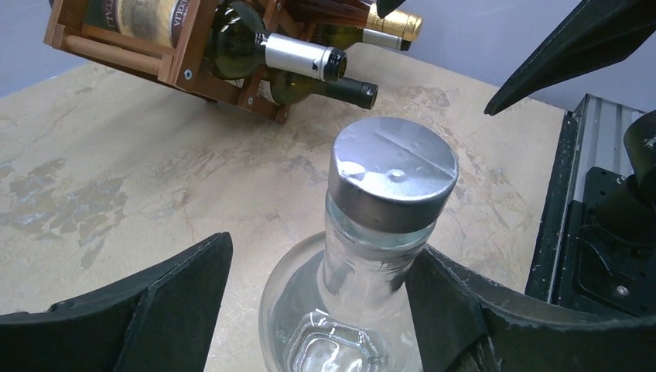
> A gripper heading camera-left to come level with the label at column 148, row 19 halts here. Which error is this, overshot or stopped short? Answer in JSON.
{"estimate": "stopped short"}
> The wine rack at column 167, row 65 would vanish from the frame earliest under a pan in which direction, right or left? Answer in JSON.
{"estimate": "right"}
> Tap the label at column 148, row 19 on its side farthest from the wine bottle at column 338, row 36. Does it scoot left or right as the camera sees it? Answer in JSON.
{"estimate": "right"}
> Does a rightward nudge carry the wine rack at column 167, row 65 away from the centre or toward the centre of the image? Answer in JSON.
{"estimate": "toward the centre"}
